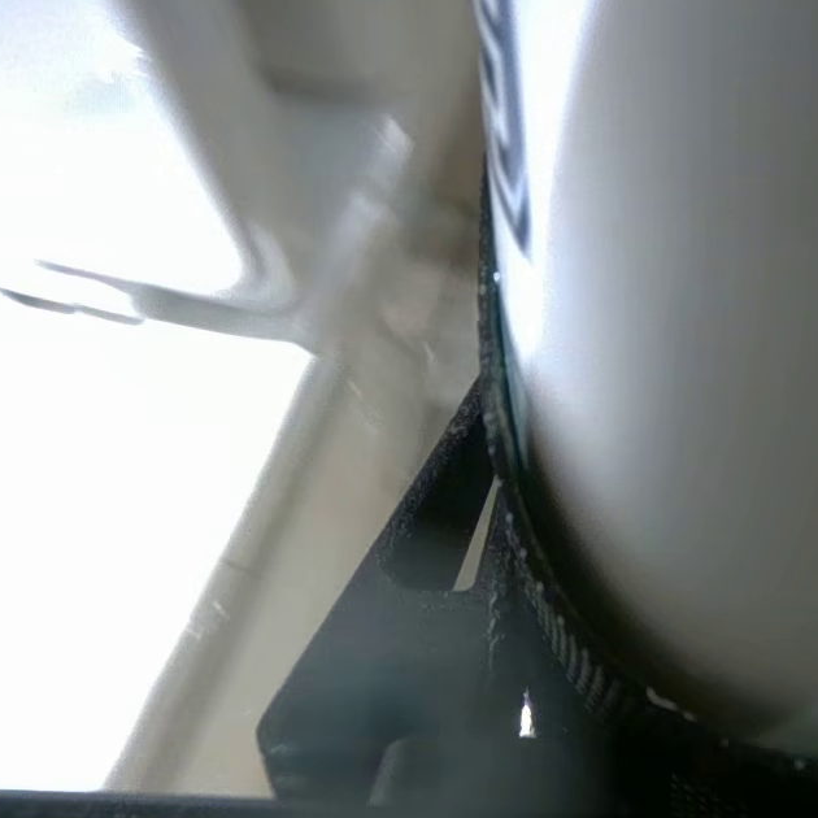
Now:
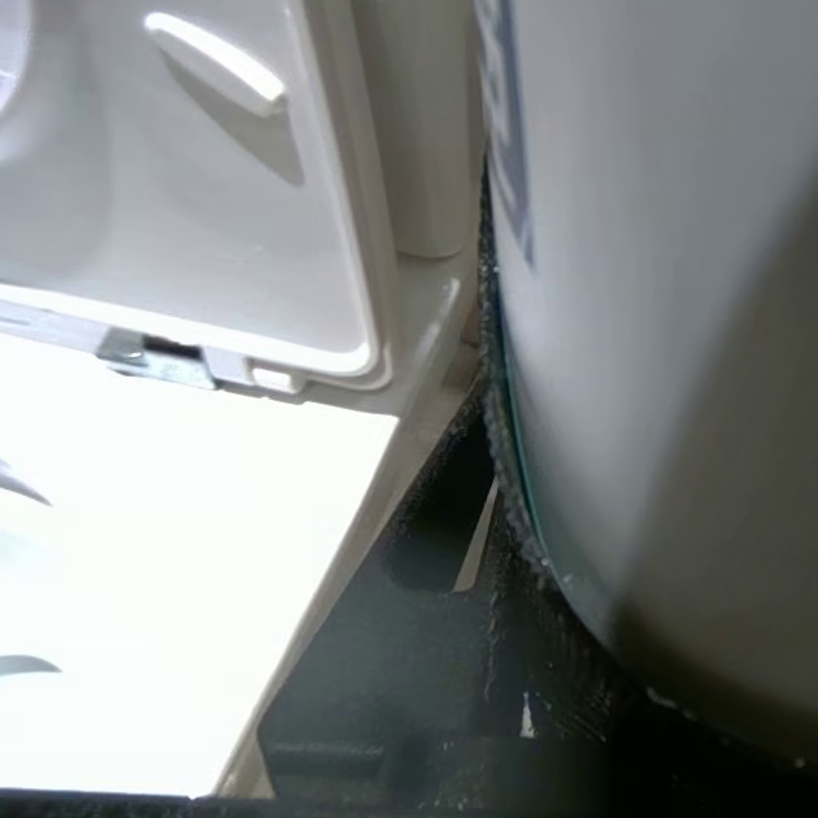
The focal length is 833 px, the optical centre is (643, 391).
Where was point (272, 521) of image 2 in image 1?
[106, 494]
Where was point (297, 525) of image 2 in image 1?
[148, 500]
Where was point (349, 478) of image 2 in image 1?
[233, 423]
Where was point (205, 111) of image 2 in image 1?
out of view
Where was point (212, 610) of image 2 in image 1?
[6, 644]
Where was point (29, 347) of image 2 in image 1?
out of view
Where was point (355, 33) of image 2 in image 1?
out of view
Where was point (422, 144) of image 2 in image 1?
out of view
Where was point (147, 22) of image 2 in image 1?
out of view
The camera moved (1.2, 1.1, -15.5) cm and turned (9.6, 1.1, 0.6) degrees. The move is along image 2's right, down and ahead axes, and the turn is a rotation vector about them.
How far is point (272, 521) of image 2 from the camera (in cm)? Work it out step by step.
In image 1: (106, 494)
Lens distortion: small
Corrected for the turn = (106, 494) rotated by (-9.6, -1.1, -0.6) degrees = (65, 649)
Shift in x = 65 - 272 = -207 px
Pixels from centre = 65 - 643 = -578 px
Depth = (focal length * move right - pixels from centre * move ahead) / shift = (833 * 1.2 - (-578) * (-15.5)) / (-207) = (999.6 - 8959) / (-207) = -7959.4 / (-207) = 38.5 cm
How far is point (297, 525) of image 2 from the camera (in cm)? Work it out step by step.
In image 1: (148, 500)
Lens distortion: small
Corrected for the turn = (148, 500) rotated by (-9.6, -1.1, -0.6) degrees = (109, 654)
Shift in x = 109 - 297 = -188 px
Pixels from centre = 109 - 643 = -534 px
Depth = (focal length * move right - pixels from centre * move ahead) / shift = (833 * 1.2 - (-534) * (-15.5)) / (-188) = (999.6 - 8277) / (-188) = -7277.4 / (-188) = 38.7 cm
